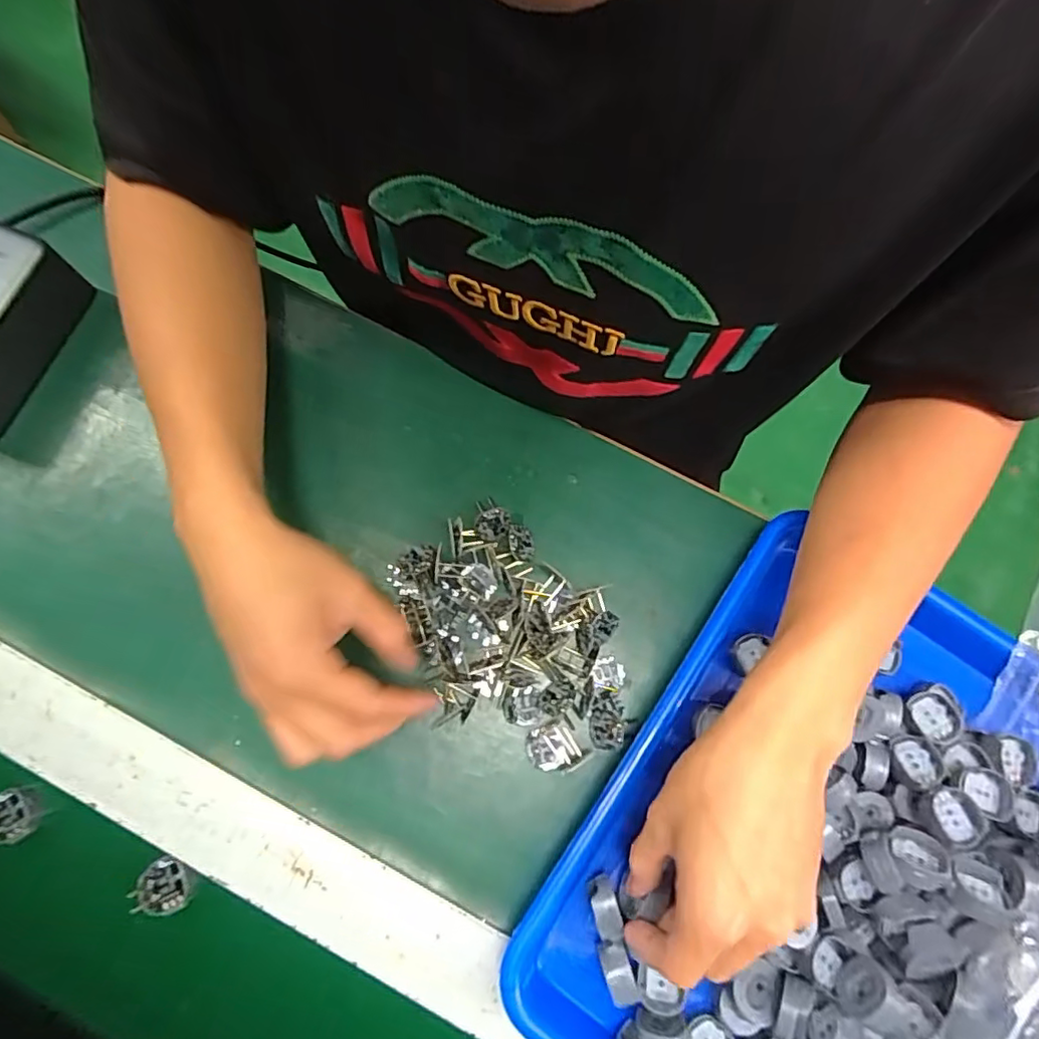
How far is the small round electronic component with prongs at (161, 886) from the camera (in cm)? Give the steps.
Opposite edges: (127, 893), (192, 893)
Physical size ≈ 3.6 cm
Size in the image = 192 - 127 = 65 px
Focal length ≈ 580 px
Depth = focal length * physical size / size in the image = 580 * 3.6 / 65 = 32.1 cm
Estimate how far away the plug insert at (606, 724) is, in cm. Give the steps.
Opposite edges: (603, 690), (608, 751)
Physical size ≈ 3.7 cm
Size in the image = sqrt((608 - 603)^2 + (751 - 690)^2) = 61 px
Depth = focal length * physical size / size in the image = 580 * 3.7 / 61 = 35.2 cm
